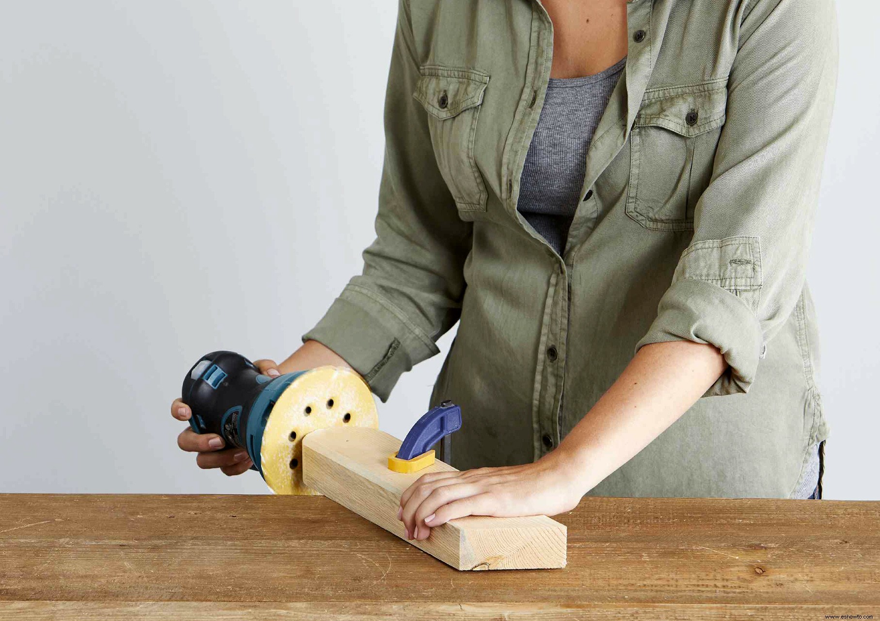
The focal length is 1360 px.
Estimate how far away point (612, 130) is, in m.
1.338
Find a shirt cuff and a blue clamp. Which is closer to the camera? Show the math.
Shirt cuff: pixel (371, 338), depth ~ 153.0 cm
Blue clamp: pixel (426, 438), depth ~ 121.5 cm
Compare the depths: 121.5 < 153.0
Closer to the camera: blue clamp
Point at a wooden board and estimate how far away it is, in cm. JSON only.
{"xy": [382, 493], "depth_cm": 118.7}
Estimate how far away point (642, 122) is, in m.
1.335
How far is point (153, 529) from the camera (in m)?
1.198
